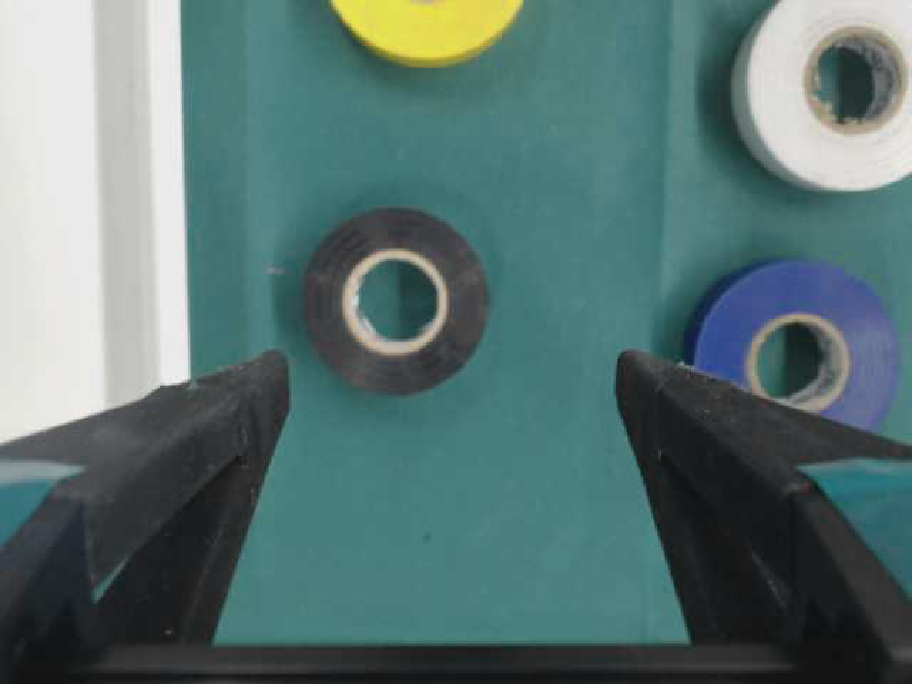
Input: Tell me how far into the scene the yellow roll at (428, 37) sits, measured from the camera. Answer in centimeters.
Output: roughly 31.2 centimeters
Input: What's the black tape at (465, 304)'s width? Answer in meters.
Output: roughly 0.066 meters
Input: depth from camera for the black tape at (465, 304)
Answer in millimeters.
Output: roughly 322 millimeters
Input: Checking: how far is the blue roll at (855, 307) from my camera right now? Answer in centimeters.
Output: roughly 32.4 centimeters
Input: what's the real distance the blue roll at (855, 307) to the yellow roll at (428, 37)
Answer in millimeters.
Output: roughly 179 millimeters
